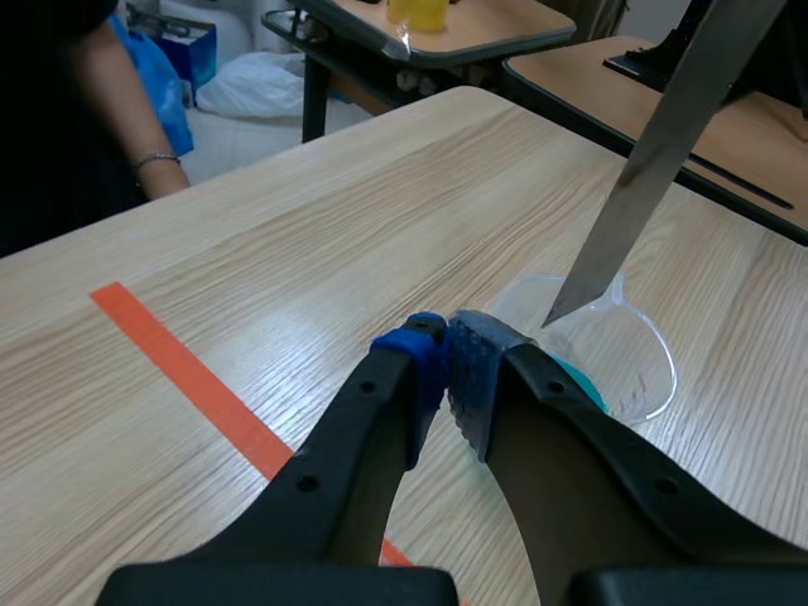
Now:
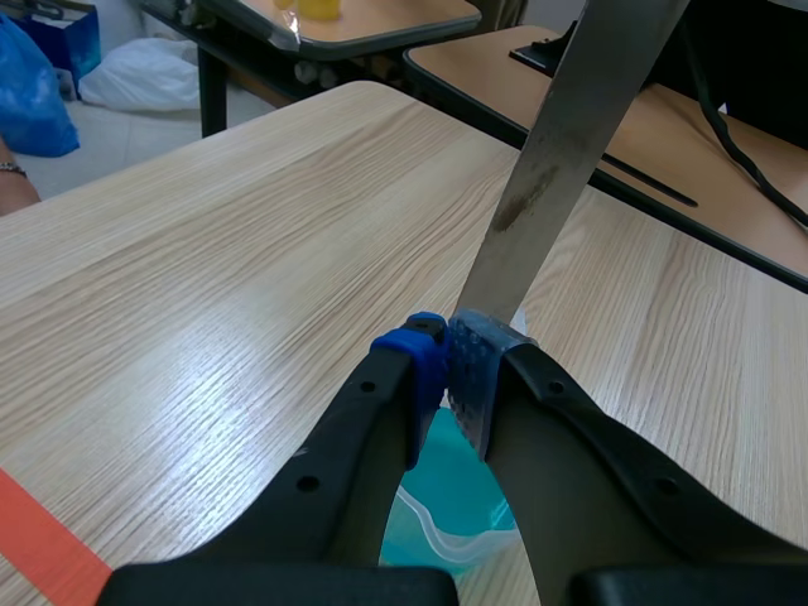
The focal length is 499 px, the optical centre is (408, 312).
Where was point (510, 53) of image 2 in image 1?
[604, 62]
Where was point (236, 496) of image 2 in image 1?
hidden
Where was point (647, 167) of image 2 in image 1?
[740, 170]
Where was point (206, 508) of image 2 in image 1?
hidden
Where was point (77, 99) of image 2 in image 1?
[194, 106]
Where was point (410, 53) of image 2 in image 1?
[510, 62]
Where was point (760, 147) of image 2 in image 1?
out of view
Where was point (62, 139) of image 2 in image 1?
[181, 142]
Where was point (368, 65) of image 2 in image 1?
[465, 73]
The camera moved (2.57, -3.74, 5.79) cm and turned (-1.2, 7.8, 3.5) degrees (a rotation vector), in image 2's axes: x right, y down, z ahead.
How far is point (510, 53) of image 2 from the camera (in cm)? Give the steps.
In image 1: (604, 62)
Lens distortion: small
Corrected for the turn = (604, 62) rotated by (1.2, -7.8, -3.5) degrees = (516, 50)
Disparity in x = 516 - 510 = 6 px, too small to triangulate
Depth ≈ 86.2 cm
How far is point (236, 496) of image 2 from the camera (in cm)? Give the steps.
In image 1: hidden, so can't triangulate
Depth ≈ 24.1 cm
